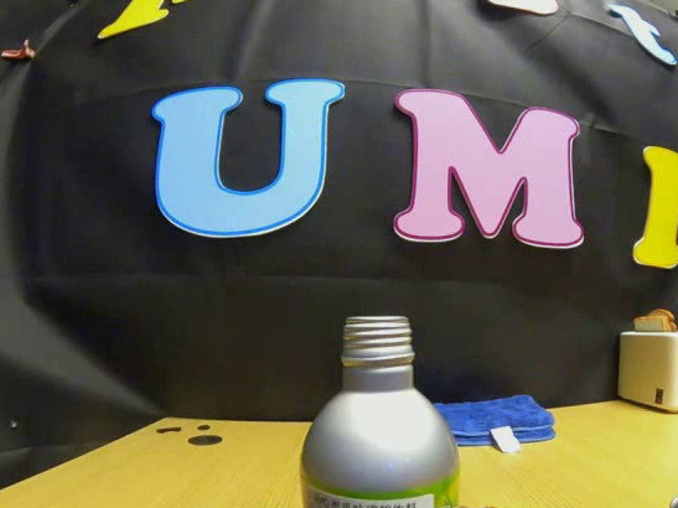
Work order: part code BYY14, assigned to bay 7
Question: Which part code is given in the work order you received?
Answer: BYY14

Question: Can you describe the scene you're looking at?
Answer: A silver, open-topped bottle stands in front of a light wooden table, with a folded blue cloth behind it and a toaster holding bread at the right. Behind the table is a black backdrop decorated with large colourful letters, including a U and an M.

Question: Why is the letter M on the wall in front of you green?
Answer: The letter M is actually pink with a darker purplish-pink outline, not green.

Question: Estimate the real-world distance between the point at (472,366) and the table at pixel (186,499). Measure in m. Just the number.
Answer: 0.518

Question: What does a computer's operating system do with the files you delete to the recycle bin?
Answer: It keeps them stored so they can be restored until the bin is emptied.

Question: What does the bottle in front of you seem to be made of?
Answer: Metal, probably aluminium

